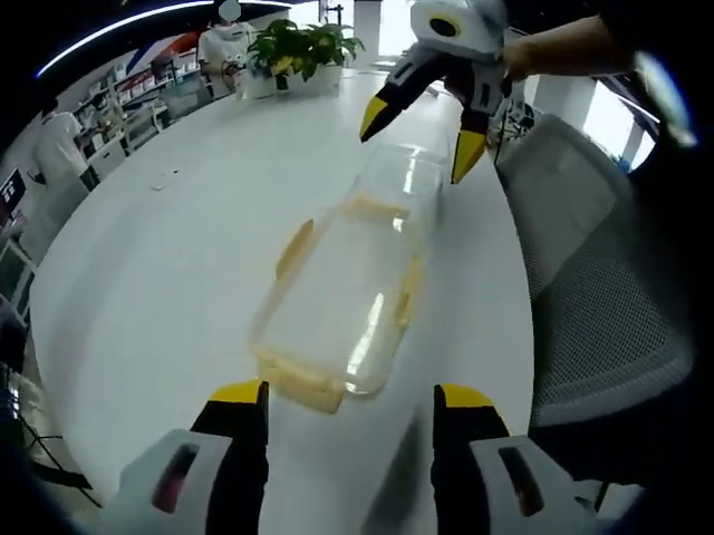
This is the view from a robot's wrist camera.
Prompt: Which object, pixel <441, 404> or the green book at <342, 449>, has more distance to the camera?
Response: Not in the image.

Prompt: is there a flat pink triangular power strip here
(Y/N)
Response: N.

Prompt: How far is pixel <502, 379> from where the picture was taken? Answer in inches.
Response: 6.0

